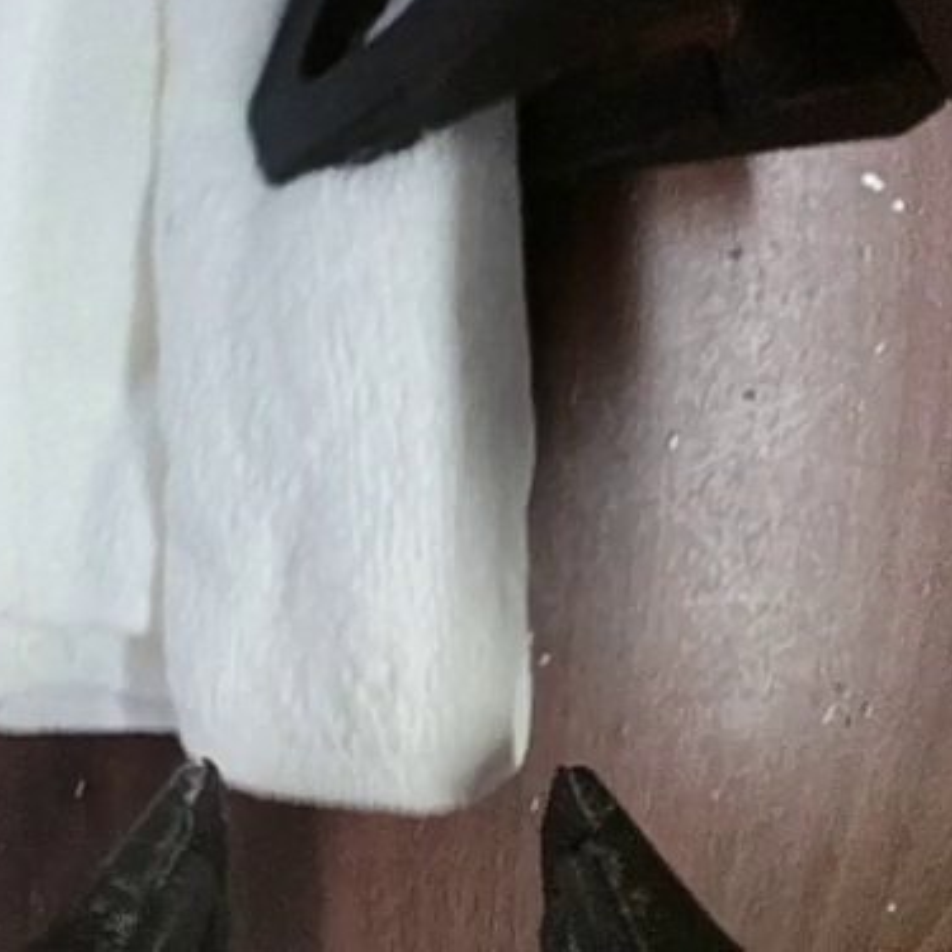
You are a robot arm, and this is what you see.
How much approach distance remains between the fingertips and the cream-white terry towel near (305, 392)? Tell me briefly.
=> About 3.2 cm along the axis.
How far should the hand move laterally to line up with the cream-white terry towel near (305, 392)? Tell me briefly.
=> Close to 1.0 cm left.
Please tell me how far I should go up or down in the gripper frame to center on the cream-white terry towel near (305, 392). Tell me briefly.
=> Looks like 4.1 cm up.
